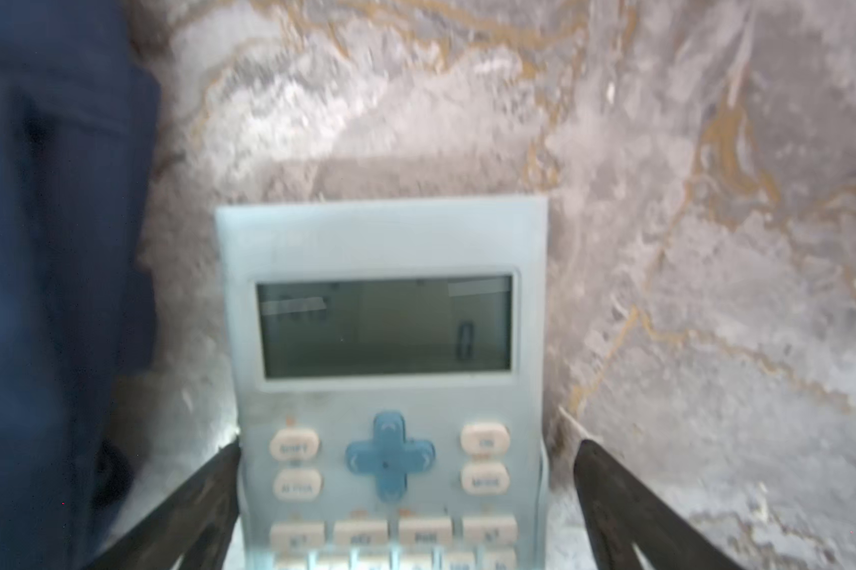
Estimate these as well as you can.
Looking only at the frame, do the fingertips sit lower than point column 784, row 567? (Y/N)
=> N
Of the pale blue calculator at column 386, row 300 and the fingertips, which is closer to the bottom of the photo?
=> the fingertips
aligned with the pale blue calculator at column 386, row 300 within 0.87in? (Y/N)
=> N
